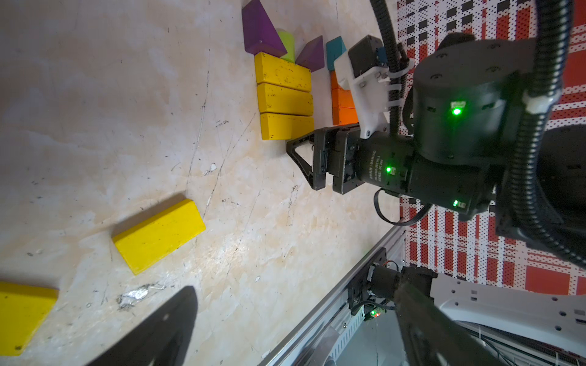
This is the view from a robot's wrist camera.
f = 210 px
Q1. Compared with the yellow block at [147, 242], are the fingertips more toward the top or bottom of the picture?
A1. Bottom.

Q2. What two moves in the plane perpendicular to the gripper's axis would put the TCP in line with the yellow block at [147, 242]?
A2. Left by 11.7 cm, down by 2.5 cm.

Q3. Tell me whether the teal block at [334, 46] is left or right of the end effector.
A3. Right.

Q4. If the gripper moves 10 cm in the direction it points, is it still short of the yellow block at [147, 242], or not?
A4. No.

